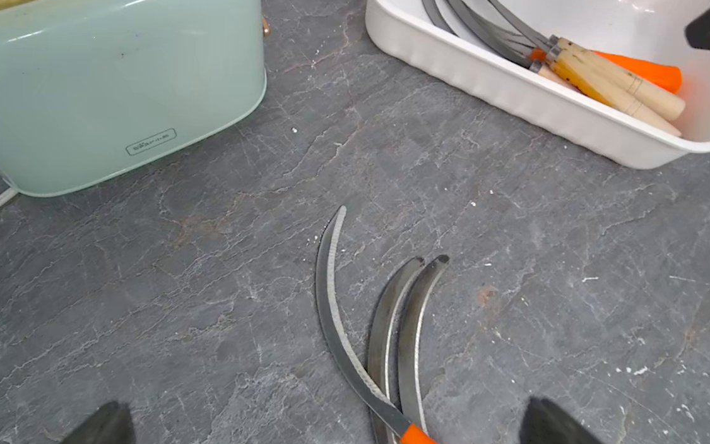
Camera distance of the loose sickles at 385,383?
around 13.1 in
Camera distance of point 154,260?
around 13.2 in
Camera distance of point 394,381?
around 13.3 in
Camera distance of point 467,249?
around 15.1 in
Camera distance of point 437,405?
around 13.4 in
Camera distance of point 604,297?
around 15.4 in
